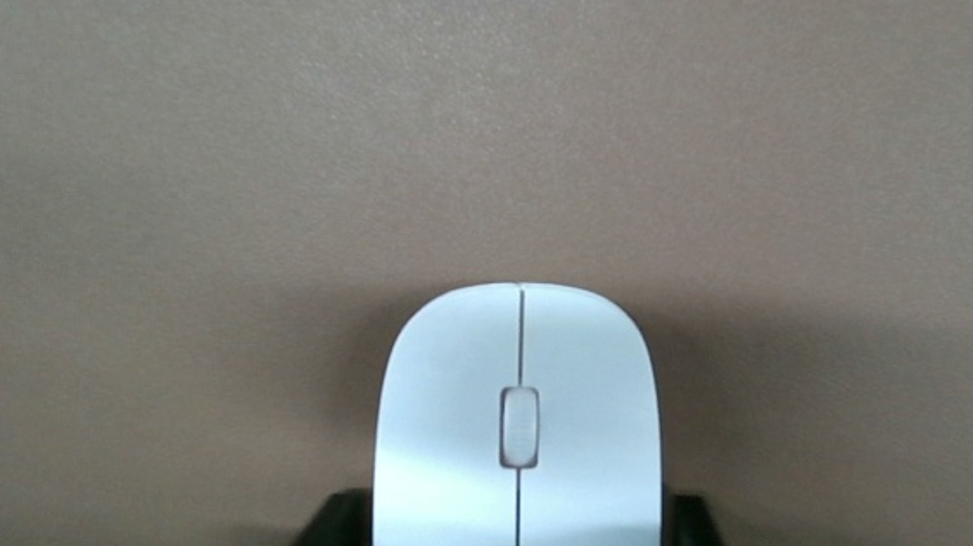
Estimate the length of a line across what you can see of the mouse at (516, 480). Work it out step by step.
True size ≈ 5.9 cm
Endpoints: (374, 480), (661, 480)
Size in pixels = 661 − 374 = 287 px
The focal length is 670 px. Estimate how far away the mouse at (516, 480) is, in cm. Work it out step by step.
Depth = focal length × true size ÷ size in pixels = 670 × 5.9 ÷ 287 = 13.8 cm
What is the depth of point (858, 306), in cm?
15.2
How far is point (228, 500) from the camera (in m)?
0.152
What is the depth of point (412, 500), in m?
0.135
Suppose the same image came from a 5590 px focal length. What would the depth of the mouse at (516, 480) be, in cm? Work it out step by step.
Depth = focal length × true size ÷ size in pixels = 5590 × 5.9 ÷ 287 = 114.9 cm
